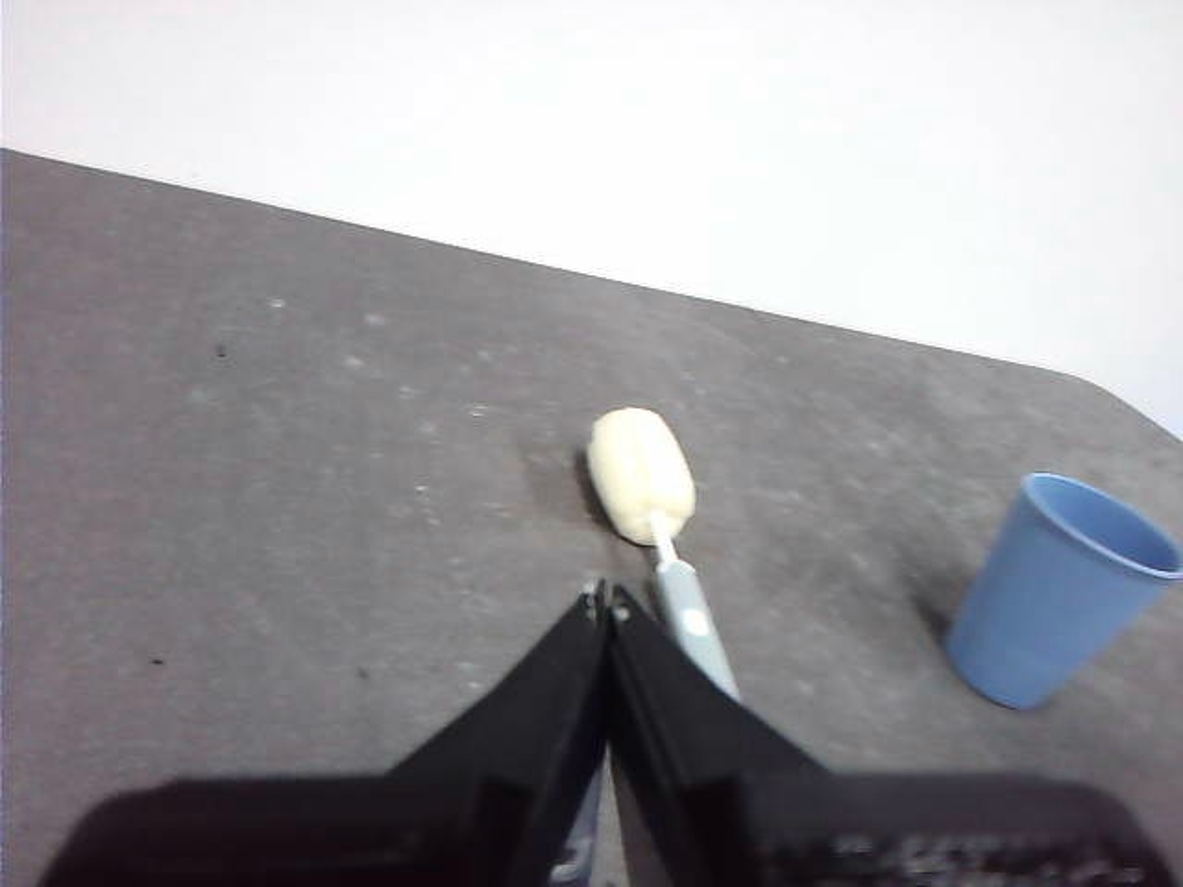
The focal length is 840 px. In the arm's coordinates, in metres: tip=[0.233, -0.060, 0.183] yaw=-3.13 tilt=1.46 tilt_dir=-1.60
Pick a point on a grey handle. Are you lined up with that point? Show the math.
Grey handle: pixel (684, 605)
Where the gripper would land if it went straight down: below the image
Gap right in the image: about 0.088 m
Gap up in the image: about 0.215 m
Image right, in the arm's axes = (cos(yaw), sin(yaw)) = (cos(-3.13), sin(-3.13)) = (-1.000, -0.012)
Image up, in the arm's axes = (-sin(yaw), cos(yaw)) = (0.012, -1.000)
Move = gap right * image right + gap up * image up = 0.088 * (-1.000, -0.012) + 0.215 * (0.012, -1.000) = (-0.085, -0.216) m
Target = tip + move = (0.233, -0.060) + (-0.085, -0.216) = (0.148, -0.276) m
Length of the move = sqrt((-0.085)^2 + (-0.216)^2) = 0.232 m
Lined up (within 0.02 m)? 0.232 >= 0.02, so no
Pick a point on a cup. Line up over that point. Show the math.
Cup: pixel (1078, 564)
Where the gripper would land if it went straight down: below the image
Gap right in the image: about 0.265 m
Gap up in the image: about 0.228 m
Image right, in the arm's axes = (cos(yaw), sin(yaw)) = (cos(-3.13), sin(-3.13)) = (-1.000, -0.012)
Image up, in the arm's axes = (-sin(yaw), cos(yaw)) = (0.012, -1.000)
Move = gap right * image right + gap up * image up = 0.265 * (-1.000, -0.012) + 0.228 * (0.012, -1.000) = (-0.262, -0.231) m
Target = tip + move = (0.233, -0.060) + (-0.262, -0.231) = (-0.029, -0.291) m
Length of the move = sqrt((-0.262)^2 + (-0.231)^2) = 0.349 m
Lined up already (within 0.02 m)? 0.349 >= 0.02, so no
